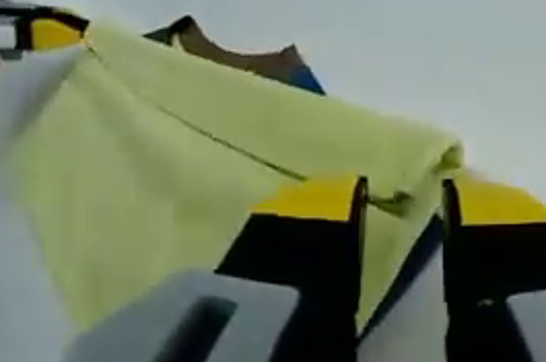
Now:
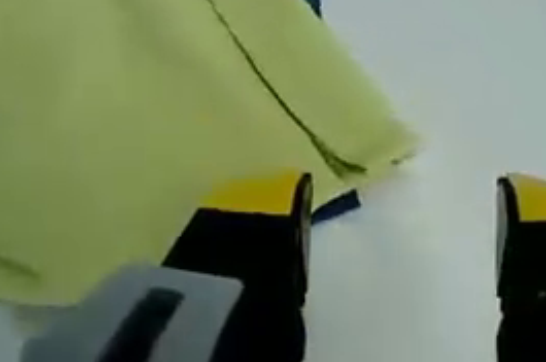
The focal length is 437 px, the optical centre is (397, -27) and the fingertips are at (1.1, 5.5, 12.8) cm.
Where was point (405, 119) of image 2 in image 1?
[427, 123]
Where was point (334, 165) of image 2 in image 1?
[387, 207]
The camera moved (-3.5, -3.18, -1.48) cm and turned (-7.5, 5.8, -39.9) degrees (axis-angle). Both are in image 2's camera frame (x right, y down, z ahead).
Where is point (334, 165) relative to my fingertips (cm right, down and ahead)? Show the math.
In image 1: (387, 207)
Lens distortion: too large to triangulate
Depth ≈ 15.4 cm
Right of the camera ≈ -2.4 cm
Down from the camera ≈ 7.3 cm
From the fingertips = (right, down, depth) - fingertips = (-2.4, 7.3, 15.4) - (1.1, 5.5, 12.8) = (-3.5, 1.8, 2.6) cm
Between the fingers? no
